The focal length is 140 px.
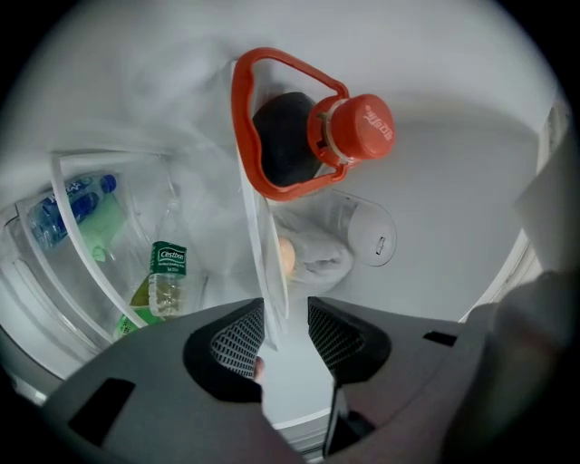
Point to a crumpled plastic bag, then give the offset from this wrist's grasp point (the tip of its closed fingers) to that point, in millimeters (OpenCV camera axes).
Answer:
(323, 258), offset (64, 4, 174)

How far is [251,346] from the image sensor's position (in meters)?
0.089

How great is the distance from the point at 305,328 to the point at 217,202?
380 mm

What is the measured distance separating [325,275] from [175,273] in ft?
0.943

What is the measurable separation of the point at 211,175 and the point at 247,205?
0.947ft

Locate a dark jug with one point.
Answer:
[287, 144]

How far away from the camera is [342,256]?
273mm

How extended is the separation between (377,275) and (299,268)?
6.32 inches

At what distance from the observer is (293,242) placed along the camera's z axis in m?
0.317

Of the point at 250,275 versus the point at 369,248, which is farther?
the point at 250,275

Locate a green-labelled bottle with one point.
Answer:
[166, 276]

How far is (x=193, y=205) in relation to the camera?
31.4 cm

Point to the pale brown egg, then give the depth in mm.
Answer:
[285,256], 162 mm

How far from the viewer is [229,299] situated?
34.8 centimetres

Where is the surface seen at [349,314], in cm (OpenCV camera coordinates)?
(3.3, 4.5, 6.4)

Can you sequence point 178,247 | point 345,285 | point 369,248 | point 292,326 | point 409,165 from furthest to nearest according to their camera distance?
point 345,285, point 292,326, point 369,248, point 178,247, point 409,165

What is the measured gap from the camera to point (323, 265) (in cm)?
28.5

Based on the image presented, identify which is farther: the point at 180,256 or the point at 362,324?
the point at 180,256

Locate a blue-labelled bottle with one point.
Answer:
[86, 205]

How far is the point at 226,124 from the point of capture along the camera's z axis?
17.4cm

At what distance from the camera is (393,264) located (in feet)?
0.646

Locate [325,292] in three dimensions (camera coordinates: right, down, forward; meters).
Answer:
(0.103, 0.171, 0.361)
